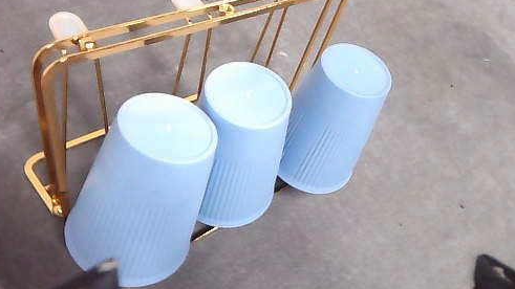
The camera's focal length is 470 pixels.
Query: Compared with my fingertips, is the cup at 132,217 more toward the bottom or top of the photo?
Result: top
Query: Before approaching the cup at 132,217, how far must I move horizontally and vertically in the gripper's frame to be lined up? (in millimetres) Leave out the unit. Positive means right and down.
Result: [-94, 56]
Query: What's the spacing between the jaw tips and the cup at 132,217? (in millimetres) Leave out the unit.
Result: 175
